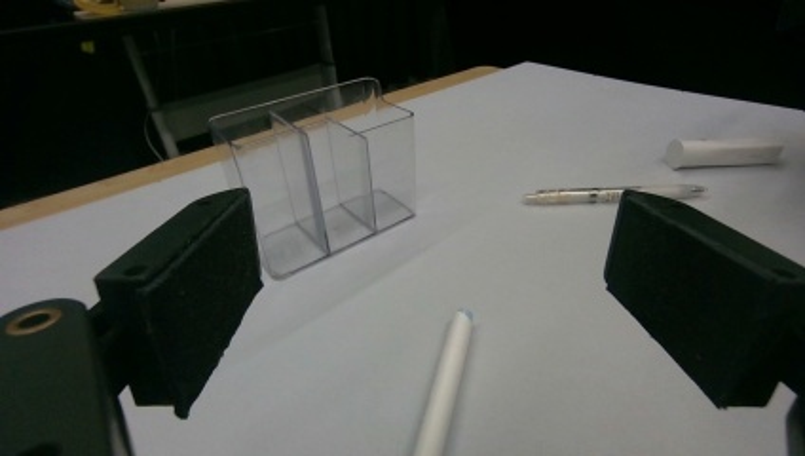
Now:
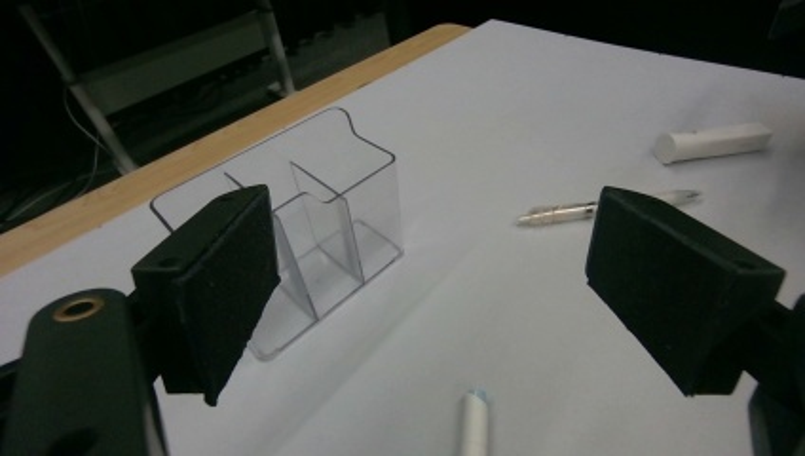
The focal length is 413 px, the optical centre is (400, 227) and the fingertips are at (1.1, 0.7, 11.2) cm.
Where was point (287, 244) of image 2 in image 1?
[314, 176]
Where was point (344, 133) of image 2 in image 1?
[370, 97]
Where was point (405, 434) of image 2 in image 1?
[393, 342]
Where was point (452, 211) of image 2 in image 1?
[465, 190]
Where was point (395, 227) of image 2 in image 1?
[411, 196]
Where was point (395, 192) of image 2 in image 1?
[412, 151]
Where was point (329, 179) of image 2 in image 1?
[351, 124]
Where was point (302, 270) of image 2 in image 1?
[324, 215]
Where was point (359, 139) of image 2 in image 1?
[383, 101]
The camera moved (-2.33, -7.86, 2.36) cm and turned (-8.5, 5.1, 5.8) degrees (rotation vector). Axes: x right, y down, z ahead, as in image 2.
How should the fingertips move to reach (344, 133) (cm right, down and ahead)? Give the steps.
In image 1: (370, 97)
Lens distortion: small
With the camera's turn undone = (370, 97) rotated by (8.5, -5.1, -5.8) degrees = (312, 30)
Disparity in y = 30 - 133 = -103 px
Pixels from centre = 30 - 227 = -197 px
Depth = (focal length * move down - pixels from centre * move ahead) / disparity = (413 * (-7.86) - (-197) * 2.36) / (-103) = (-3246.18 - (-464.92)) / (-103) = -2781.26 / (-103) = 27.0 cm
Right of the camera = (x - centre x) * depth / focal length = (344 - 400) * 27.0 / 413 = -3.7 cm
Down from the camera = (y - centre y) * depth / focal length = (133 - 227) * 27.0 / 413 = -6.1 cm
Offset = (right, down, depth) - fingertips = (-3.7, -6.1, 27.0) - (1.1, 0.7, 11.2) = (-4.8, -6.8, 15.8) cm
Between the fingers? no
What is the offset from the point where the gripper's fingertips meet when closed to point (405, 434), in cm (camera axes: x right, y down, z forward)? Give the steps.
In image 1: (393, 342)
Lens distortion: small
With the camera's turn undone = (393, 342) rotated by (8.5, -5.1, -5.8) degrees = (365, 281)
Disparity in y = 281 - 434 = -153 px
Pixels from centre = 281 - 227 = 54 px
Depth = (focal length * move down - pixels from centre * move ahead) / disparity = (413 * (-7.86) - 54 * 2.36) / (-153) = (-3246.18 - 127.44) / (-153) = -3373.62 / (-153) = 22.0 cm
Right of the camera = (x - centre x) * depth / focal length = (405 - 400) * 22.0 / 413 = 0.3 cm
Down from the camera = (y - centre y) * depth / focal length = (434 - 227) * 22.0 / 413 = 11.0 cm
Offset = (right, down, depth) - fingertips = (0.3, 11.0, 22.0) - (1.1, 0.7, 11.2) = (-0.8, 10.3, 10.8) cm
Between the fingers? no
